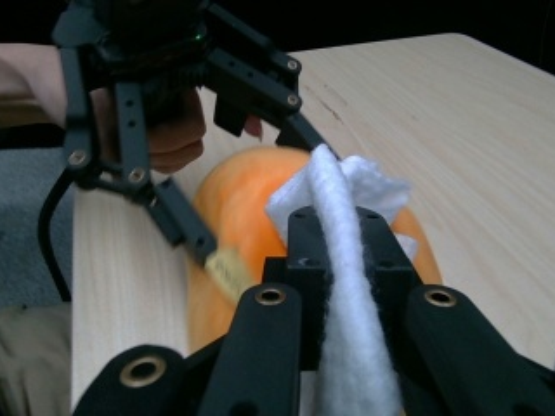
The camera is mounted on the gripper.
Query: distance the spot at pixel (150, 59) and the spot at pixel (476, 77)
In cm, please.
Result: approx. 47.7 cm
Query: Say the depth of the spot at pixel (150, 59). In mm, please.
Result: approx. 167 mm
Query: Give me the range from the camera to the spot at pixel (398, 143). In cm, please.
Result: approx. 37.4 cm
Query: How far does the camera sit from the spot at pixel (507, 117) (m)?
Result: approx. 0.416 m
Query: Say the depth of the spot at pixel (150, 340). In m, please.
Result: approx. 0.218 m
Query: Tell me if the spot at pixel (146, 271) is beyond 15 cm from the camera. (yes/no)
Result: yes
